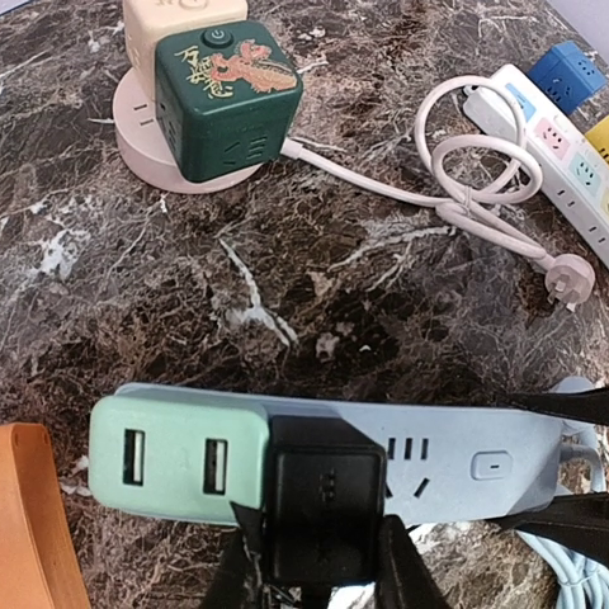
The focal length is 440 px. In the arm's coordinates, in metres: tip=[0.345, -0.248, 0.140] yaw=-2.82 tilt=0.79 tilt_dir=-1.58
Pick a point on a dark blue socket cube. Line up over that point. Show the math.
Dark blue socket cube: at (563, 75)
Spot straight below the gripper: (333, 537)
Gap right in the picture ≈ 0.258 m
Gap up in the picture ≈ 0.327 m
Picture right, in the arm's axes = (cos(yaw), sin(yaw)) = (cos(-2.82), sin(-2.82)) = (-0.949, -0.316)
Picture up, in the arm's axes = (-sin(yaw), cos(yaw)) = (0.316, -0.949)
Move = gap right · picture right + gap up · picture up = 0.258 · (-0.949, -0.316) + 0.327 · (0.316, -0.949) = (-0.142, -0.392) m
New position = tip + move = (0.345, -0.248) + (-0.142, -0.392) = (0.203, -0.640) m
Length of the move = √((-0.142)² + (-0.392)²) = 0.417 m
Lined up to begin with (within 0.02 m)? 0.417 ≥ 0.02, so no
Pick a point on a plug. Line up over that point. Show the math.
Plug: at (571, 275)
Spot straight below the gripper: (333, 537)
Gap right in the picture ≈ 0.211 m
Gap up in the picture ≈ 0.126 m
Picture right, in the arm's axes = (cos(yaw), sin(yaw)) = (cos(-2.82), sin(-2.82)) = (-0.949, -0.316)
Picture up, in the arm's axes = (-sin(yaw), cos(yaw)) = (0.316, -0.949)
Move = gap right · picture right + gap up · picture up = 0.211 · (-0.949, -0.316) + 0.126 · (0.316, -0.949) = (-0.160, -0.186) m
New position = tip + move = (0.345, -0.248) + (-0.160, -0.186) = (0.185, -0.434) m
Length of the move = √((-0.160)² + (-0.186)²) = 0.245 m
Lined up to begin with (within 0.02 m)? 0.245 ≥ 0.02, so no
